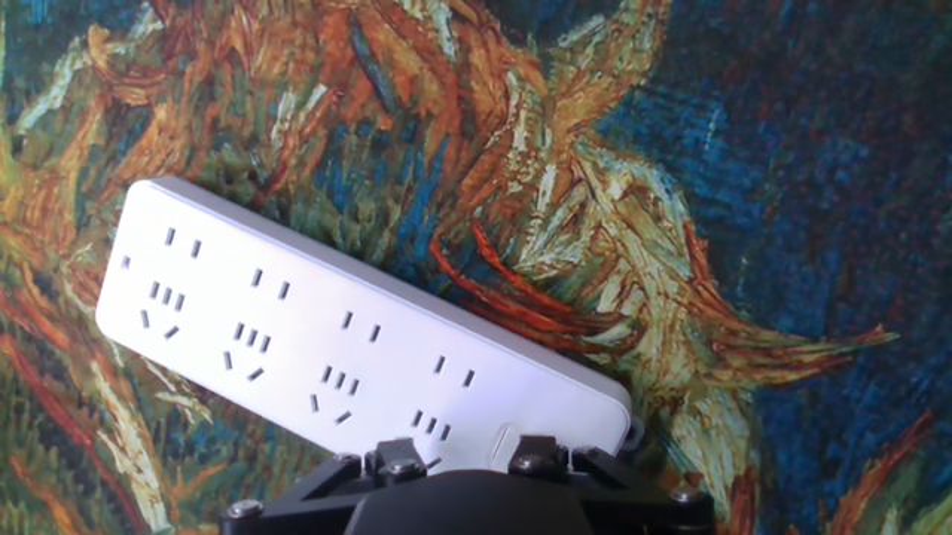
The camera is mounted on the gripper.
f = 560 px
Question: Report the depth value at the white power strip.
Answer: Approximately 10.4 inches.

